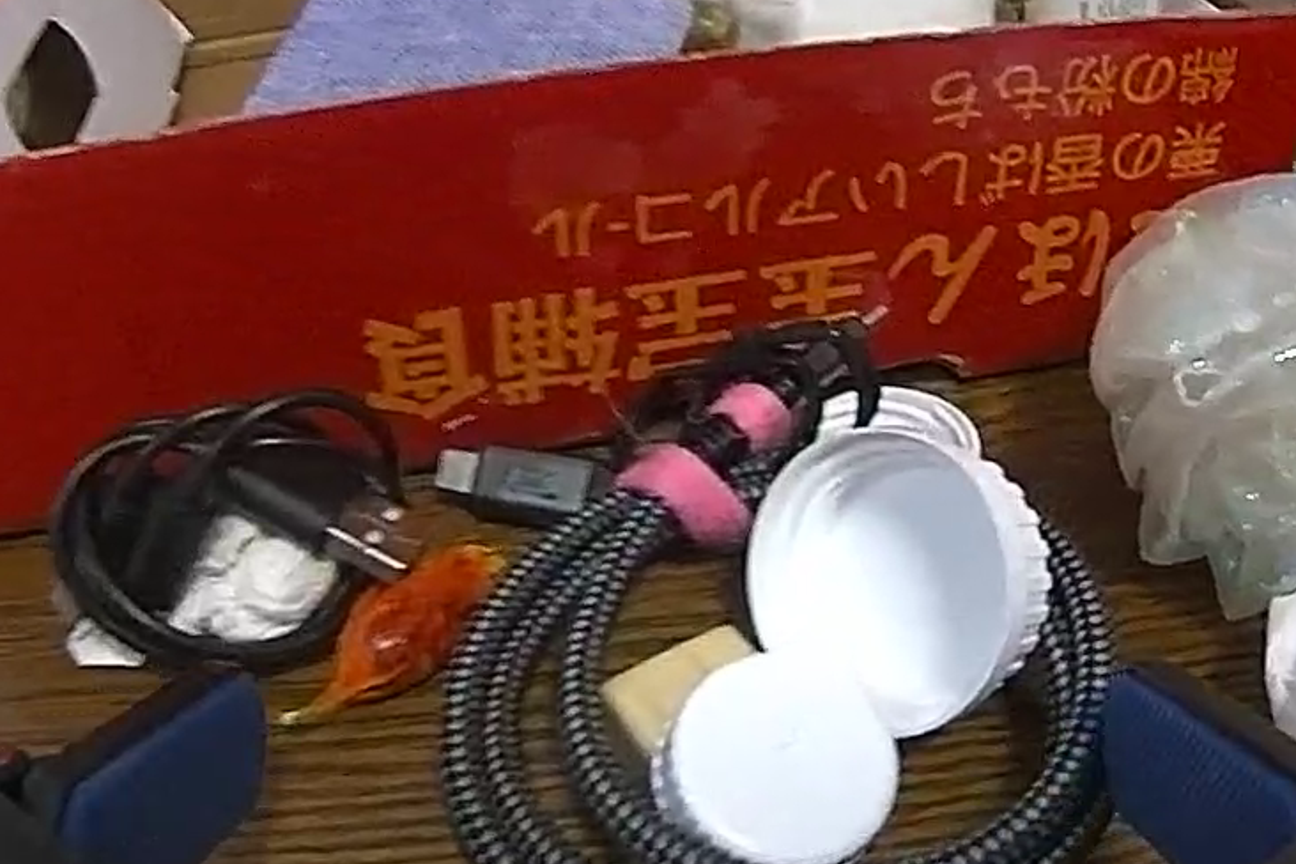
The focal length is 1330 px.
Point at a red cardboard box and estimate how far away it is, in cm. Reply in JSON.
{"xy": [54, 238], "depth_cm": 18.4}
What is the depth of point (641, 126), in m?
0.197
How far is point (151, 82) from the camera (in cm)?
35.2
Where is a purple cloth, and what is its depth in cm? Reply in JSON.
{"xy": [378, 29], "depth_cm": 31.5}
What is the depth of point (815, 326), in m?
0.211
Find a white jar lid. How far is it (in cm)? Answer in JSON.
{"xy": [781, 765], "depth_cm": 15.7}
